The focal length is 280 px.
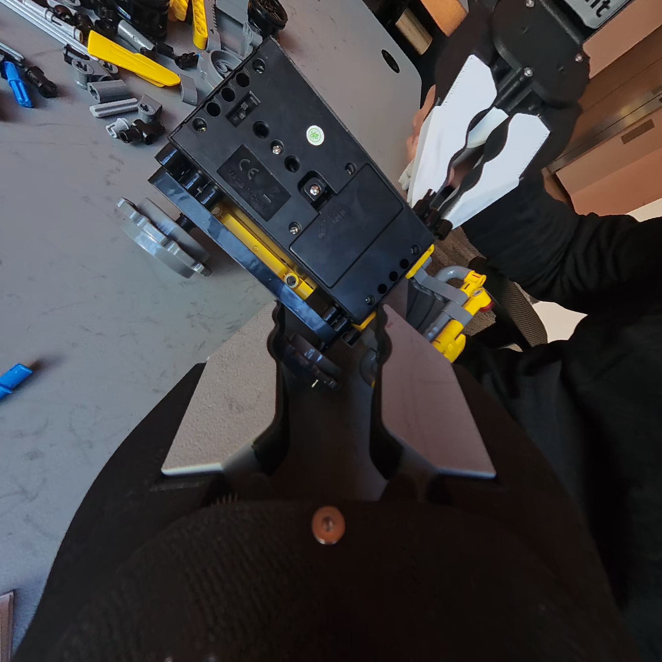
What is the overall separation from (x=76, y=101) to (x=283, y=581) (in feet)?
0.661

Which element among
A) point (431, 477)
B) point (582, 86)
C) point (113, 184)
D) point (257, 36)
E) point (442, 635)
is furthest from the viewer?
point (257, 36)

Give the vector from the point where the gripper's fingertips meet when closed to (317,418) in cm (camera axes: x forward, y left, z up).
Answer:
(-0.1, 0.7, -6.2)

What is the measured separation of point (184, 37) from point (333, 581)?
0.922 feet

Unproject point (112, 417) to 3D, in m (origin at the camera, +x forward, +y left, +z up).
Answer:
(0.102, 0.081, -0.032)

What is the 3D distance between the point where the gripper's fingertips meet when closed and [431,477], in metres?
0.104

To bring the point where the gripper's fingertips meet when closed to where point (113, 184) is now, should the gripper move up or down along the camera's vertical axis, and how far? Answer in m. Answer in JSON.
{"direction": "up", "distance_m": 0.052}

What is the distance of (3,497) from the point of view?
0.082 metres

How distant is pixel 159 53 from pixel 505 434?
0.840ft

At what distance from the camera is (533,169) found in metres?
0.162

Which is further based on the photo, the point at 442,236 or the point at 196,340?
the point at 442,236

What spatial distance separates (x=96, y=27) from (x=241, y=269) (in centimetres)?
14.0

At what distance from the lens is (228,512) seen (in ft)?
0.168

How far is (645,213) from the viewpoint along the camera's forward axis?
2.095m

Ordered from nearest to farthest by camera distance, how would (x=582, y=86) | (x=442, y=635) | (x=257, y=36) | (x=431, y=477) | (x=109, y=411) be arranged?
(x=442, y=635) → (x=431, y=477) → (x=109, y=411) → (x=582, y=86) → (x=257, y=36)

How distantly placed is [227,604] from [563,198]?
6.036 meters

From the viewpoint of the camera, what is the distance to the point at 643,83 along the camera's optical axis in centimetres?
352.8

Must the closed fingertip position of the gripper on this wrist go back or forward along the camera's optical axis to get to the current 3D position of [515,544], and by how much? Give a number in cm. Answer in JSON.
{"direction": "back", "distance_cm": 10.3}

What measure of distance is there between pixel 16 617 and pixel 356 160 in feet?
0.612

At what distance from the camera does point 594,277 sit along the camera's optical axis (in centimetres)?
34.2

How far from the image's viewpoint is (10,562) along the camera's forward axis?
79mm

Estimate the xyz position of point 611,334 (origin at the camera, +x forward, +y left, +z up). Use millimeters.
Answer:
(261, -263, -3)

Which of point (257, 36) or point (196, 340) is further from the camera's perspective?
point (257, 36)

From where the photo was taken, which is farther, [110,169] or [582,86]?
[582,86]

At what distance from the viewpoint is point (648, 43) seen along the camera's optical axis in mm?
3393

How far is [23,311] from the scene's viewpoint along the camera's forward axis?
3.82 inches

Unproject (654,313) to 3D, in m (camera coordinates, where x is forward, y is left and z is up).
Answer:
(0.244, -0.285, 0.016)
